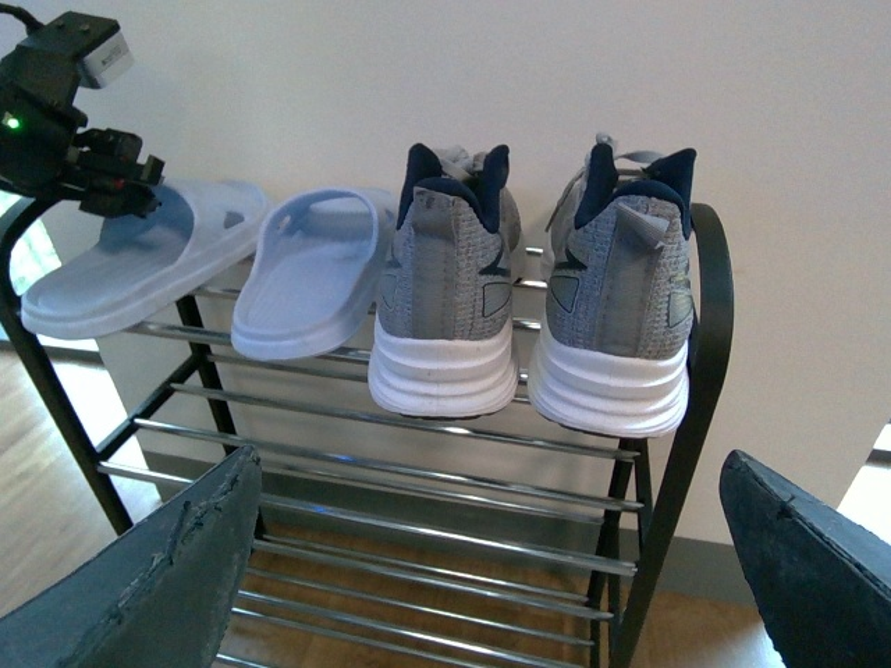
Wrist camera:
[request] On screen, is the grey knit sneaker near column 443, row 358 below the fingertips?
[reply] No.
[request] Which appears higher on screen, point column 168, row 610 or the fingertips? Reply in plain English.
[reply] The fingertips are higher in the shot.
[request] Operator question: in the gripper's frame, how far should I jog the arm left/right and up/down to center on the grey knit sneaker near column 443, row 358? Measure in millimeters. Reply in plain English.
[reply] The in-plane displacement from the gripper axis to the grey knit sneaker near column 443, row 358 amounts to 10 millimeters left and 79 millimeters down.
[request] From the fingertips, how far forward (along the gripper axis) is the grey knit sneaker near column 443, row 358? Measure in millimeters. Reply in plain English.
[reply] The axial distance from the jaws to the grey knit sneaker near column 443, row 358 is 164 millimeters.
